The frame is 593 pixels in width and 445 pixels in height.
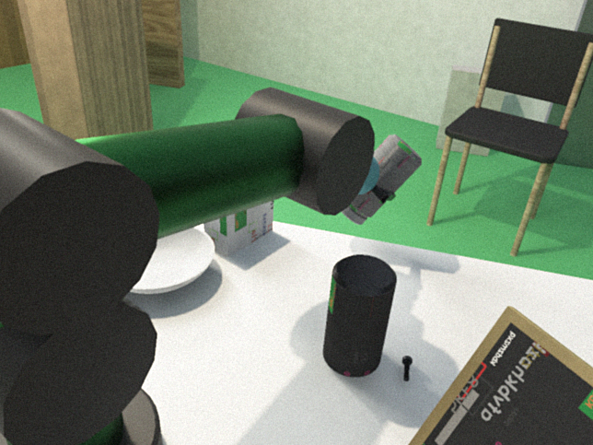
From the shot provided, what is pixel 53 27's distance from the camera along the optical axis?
183.6 centimetres

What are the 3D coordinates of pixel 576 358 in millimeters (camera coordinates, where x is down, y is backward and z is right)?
(89, -317, 183)

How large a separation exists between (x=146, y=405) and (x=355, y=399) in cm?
20.5

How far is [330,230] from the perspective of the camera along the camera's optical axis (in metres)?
2.149

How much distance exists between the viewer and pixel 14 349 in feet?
0.986

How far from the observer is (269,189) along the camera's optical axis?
1.467 feet

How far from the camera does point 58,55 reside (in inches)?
74.45

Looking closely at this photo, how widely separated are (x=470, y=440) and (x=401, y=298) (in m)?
0.307

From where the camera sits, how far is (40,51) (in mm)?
1900

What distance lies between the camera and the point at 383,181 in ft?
2.244

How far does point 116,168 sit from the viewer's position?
0.951 ft

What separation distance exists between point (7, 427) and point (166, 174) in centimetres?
17.8

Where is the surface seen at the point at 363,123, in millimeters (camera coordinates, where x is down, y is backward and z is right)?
(-100, -499, 68)

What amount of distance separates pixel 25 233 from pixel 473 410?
31.1 cm

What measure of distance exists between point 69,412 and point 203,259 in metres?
0.353

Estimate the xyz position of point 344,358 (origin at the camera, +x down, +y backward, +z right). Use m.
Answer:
(0.143, -0.524, 0.051)

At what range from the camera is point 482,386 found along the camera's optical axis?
357 mm
